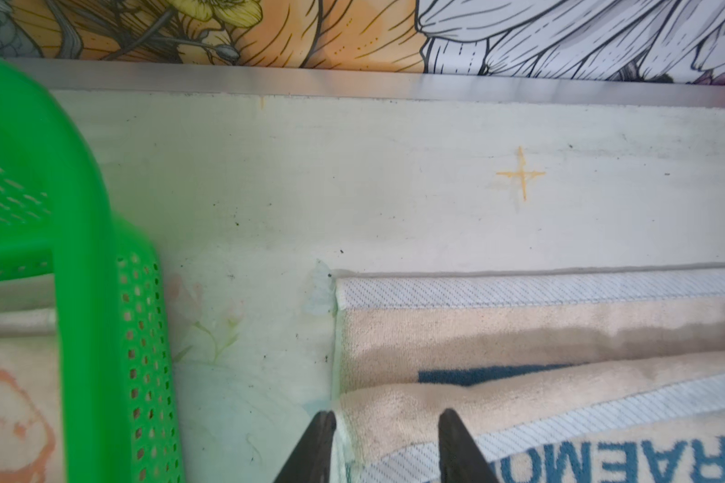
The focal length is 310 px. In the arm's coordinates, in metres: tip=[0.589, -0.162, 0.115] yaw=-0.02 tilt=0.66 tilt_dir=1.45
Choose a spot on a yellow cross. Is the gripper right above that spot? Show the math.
Yellow cross: pixel (521, 172)
Where the gripper would land: (374, 383)
Offset right in the image ≈ 0.103 m
Offset up in the image ≈ 0.124 m
Image right, in the arm's axes = (cos(yaw), sin(yaw)) = (cos(-0.02), sin(-0.02)) = (1.000, -0.020)
Image up, in the arm's axes = (-sin(yaw), cos(yaw)) = (0.020, 1.000)
Move = offset right × image right + offset up × image up = 0.103 × (1.000, -0.020) + 0.124 × (0.020, 1.000) = (0.105, 0.122) m
Target = tip + move = (0.589, -0.162) + (0.105, 0.122) = (0.694, -0.040) m
Distance to move = √(0.105² + 0.122²) = 0.161 m
Lined up (within 0.02 m)? 0.161 ≥ 0.02, so no
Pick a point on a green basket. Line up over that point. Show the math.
Green basket: pixel (134, 475)
Where the gripper would land: (374, 383)
Offset right in the image ≈ -0.077 m
Offset up in the image ≈ -0.012 m
Image right, in the arm's axes = (cos(yaw), sin(yaw)) = (cos(-0.02), sin(-0.02)) = (1.000, -0.020)
Image up, in the arm's axes = (-sin(yaw), cos(yaw)) = (0.020, 1.000)
Move = offset right × image right + offset up × image up = -0.077 × (1.000, -0.020) + (-0.012) × (0.020, 1.000) = (-0.077, -0.010) m
Target = tip + move = (0.589, -0.162) + (-0.077, -0.010) = (0.512, -0.172) m
Distance to move = √((-0.077)² + (-0.010)²) = 0.078 m
Lined up before moving (within 0.02 m)? 0.078 ≥ 0.02, so no
